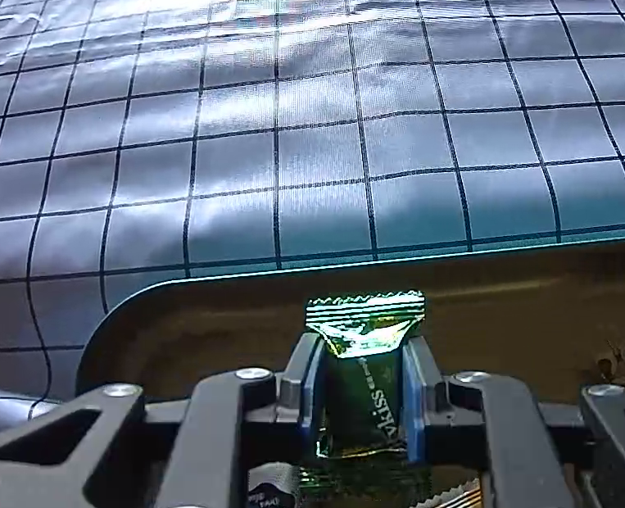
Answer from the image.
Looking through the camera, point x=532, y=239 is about 252 millimeters away.
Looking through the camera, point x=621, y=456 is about 72 millimeters away.
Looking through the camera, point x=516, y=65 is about 298 millimeters away.
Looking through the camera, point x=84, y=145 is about 304 millimeters away.
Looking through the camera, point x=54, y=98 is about 324 millimeters away.
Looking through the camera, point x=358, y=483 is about 136 millimeters away.
